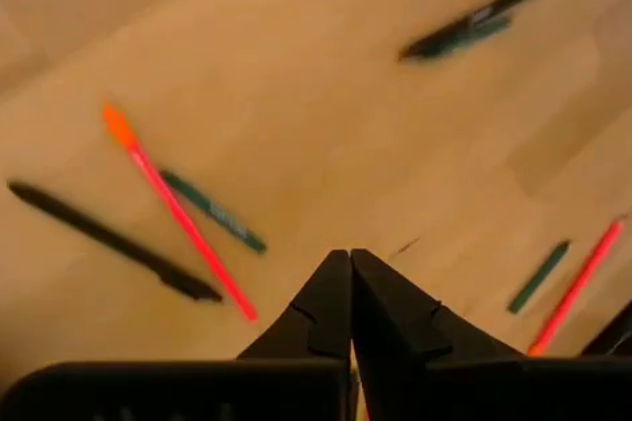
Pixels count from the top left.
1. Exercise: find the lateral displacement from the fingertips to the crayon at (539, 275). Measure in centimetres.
20.9 centimetres right, approximately.
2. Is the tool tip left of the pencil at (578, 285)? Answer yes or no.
Yes
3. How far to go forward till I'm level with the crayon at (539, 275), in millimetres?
Still 264 millimetres.
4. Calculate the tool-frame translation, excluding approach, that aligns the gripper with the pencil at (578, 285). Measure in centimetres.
Shift 25.6 centimetres right and 17.0 centimetres down.
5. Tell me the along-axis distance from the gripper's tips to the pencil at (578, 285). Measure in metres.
Roughly 0.274 metres ahead of the tips.
